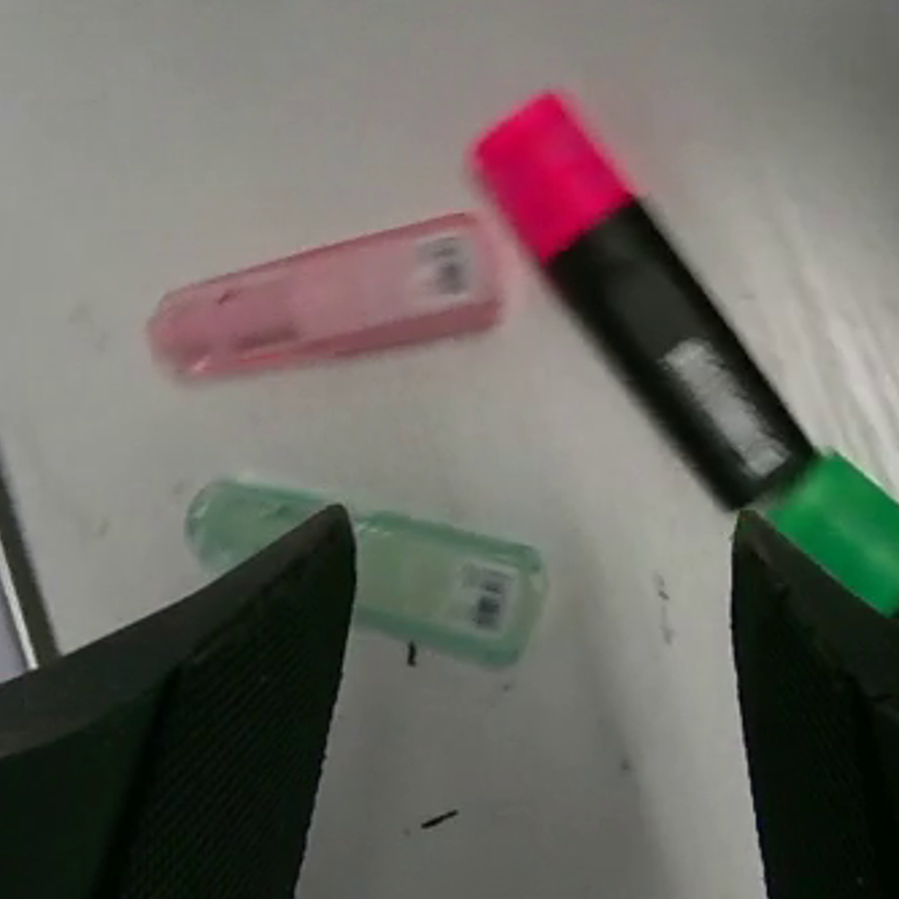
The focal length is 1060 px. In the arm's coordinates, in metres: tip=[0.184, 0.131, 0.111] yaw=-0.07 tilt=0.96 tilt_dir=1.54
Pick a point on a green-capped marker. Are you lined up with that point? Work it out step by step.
Green-capped marker: pixel (867, 538)
Spot straight below the gripper: (578, 521)
Offset right in the image ≈ 0.063 m
Offset up in the image ≈ -0.003 m
Image right, in the arm's axes = (cos(yaw), sin(yaw)) = (cos(-0.07), sin(-0.07)) = (0.998, -0.070)
Image up, in the arm's axes = (-sin(yaw), cos(yaw)) = (0.070, 0.998)
Move = offset right · image right + offset up · image up = 0.063 · (0.998, -0.070) + (-0.003) · (0.070, 0.998) = (0.063, -0.007) m
Target = tip + move = (0.184, 0.131) + (0.063, -0.007) = (0.247, 0.124) m
Length of the move = √(0.063² + (-0.007)²) = 0.063 m
Lined up (within 0.02 m)? 0.063 ≥ 0.02, so no
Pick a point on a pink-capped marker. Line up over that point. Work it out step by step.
Pink-capped marker: pixel (638, 295)
Spot straight below the gripper: (578, 521)
Offset right in the image ≈ 0.013 m
Offset up in the image ≈ 0.051 m
Image right, in the arm's axes = (cos(yaw), sin(yaw)) = (cos(-0.07), sin(-0.07)) = (0.998, -0.070)
Image up, in the arm's axes = (-sin(yaw), cos(yaw)) = (0.070, 0.998)
Move = offset right · image right + offset up · image up = 0.013 · (0.998, -0.070) + 0.051 · (0.070, 0.998) = (0.017, 0.050) m
Target = tip + move = (0.184, 0.131) + (0.017, 0.050) = (0.201, 0.181) m
Length of the move = √(0.017² + 0.050²) = 0.053 m
Lined up before the move (within 0.02 m)? 0.053 ≥ 0.02, so no
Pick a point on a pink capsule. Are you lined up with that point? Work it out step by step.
Pink capsule: pixel (328, 295)
Spot straight below the gripper: (578, 521)
Offset right in the image ≈ -0.058 m
Offset up in the image ≈ 0.051 m
Image right, in the arm's axes = (cos(yaw), sin(yaw)) = (cos(-0.07), sin(-0.07)) = (0.998, -0.070)
Image up, in the arm's axes = (-sin(yaw), cos(yaw)) = (0.070, 0.998)
Move = offset right · image right + offset up · image up = -0.058 · (0.998, -0.070) + 0.051 · (0.070, 0.998) = (-0.054, 0.055) m
Target = tip + move = (0.184, 0.131) + (-0.054, 0.055) = (0.130, 0.186) m
Length of the move = √((-0.054)² + 0.055²) = 0.077 m
Lined up (within 0.02 m)? 0.077 ≥ 0.02, so no
